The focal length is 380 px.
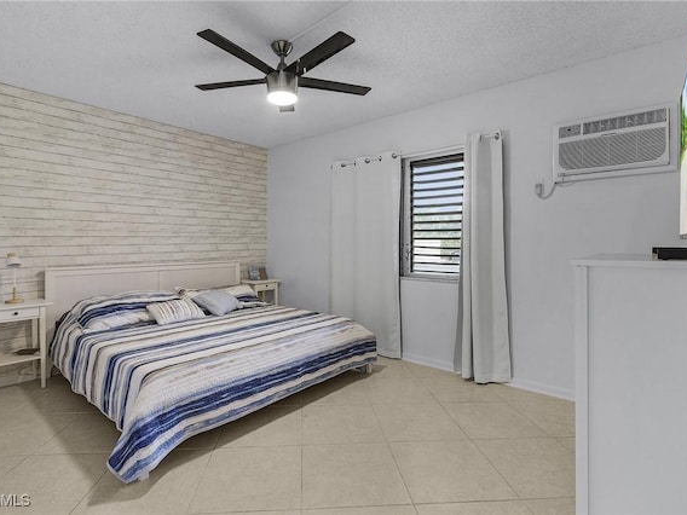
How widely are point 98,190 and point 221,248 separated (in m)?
1.50

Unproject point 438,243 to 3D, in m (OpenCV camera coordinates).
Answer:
(0.95, -0.14, 3.86)

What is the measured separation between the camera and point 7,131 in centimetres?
315

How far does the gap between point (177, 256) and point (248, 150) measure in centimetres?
171

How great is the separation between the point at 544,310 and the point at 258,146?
3.94 m

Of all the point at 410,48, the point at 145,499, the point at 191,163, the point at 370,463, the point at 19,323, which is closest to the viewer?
the point at 145,499

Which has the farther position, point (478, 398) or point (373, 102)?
point (373, 102)

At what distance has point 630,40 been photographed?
259cm

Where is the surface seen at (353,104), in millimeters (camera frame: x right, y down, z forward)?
(96, -1473, 3687)

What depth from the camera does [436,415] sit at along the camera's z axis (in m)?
2.74

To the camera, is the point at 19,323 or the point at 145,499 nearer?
the point at 145,499

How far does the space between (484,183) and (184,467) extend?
3.03 m

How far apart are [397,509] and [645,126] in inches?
113

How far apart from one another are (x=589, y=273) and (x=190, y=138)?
431 cm

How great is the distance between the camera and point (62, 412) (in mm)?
2689

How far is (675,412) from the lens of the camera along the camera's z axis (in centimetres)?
114

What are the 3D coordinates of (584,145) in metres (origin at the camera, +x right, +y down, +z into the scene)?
(1.77, -0.82, 2.86)

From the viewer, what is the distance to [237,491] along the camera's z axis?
1879 mm

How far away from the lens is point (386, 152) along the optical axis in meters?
3.99

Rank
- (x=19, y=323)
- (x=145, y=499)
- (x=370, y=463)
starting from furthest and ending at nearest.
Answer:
(x=19, y=323) → (x=370, y=463) → (x=145, y=499)

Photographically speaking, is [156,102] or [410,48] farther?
[156,102]

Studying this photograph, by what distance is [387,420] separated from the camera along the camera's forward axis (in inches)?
104

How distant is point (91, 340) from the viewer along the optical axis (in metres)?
2.74
